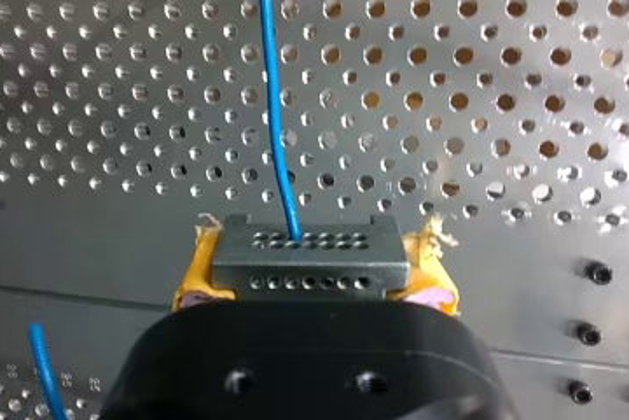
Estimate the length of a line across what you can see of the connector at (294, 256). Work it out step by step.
Actual size ≈ 4.3 cm
Endpoints: (214, 256), (406, 256)
Size in pixels = 406 - 214 = 192 px
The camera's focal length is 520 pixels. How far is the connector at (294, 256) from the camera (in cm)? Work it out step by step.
Distance = focal length × actual size / size in pixels = 520 × 4.3 / 192 = 11.6 cm
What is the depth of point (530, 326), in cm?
25.1
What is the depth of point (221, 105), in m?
0.264
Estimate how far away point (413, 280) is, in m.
0.117
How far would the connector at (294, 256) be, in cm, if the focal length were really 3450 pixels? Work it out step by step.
Distance = focal length × actual size / size in pixels = 3450 × 4.3 / 192 = 77.3 cm
